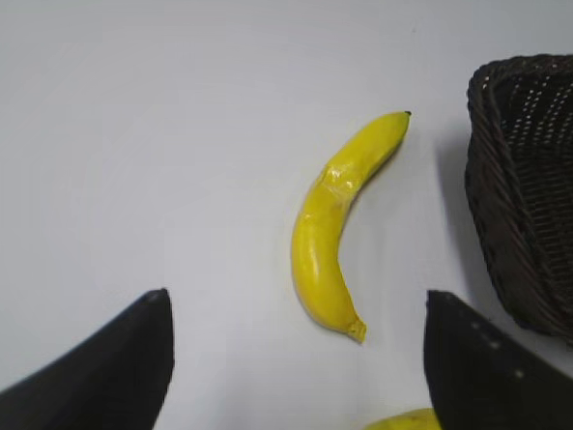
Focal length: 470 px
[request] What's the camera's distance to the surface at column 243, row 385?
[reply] 0.324 meters.
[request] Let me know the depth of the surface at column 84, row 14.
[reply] 0.440 meters.
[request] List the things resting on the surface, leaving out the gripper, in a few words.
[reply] Banana, part of another yellow object, dark woven basket
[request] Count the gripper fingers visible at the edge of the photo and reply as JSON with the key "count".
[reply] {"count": 2}
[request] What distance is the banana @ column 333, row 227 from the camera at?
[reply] 0.345 meters.
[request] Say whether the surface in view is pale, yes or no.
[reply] Yes, it's pale.
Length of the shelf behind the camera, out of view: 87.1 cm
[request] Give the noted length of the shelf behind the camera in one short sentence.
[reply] The shelf behind the camera is noted as 87.1 cm long.
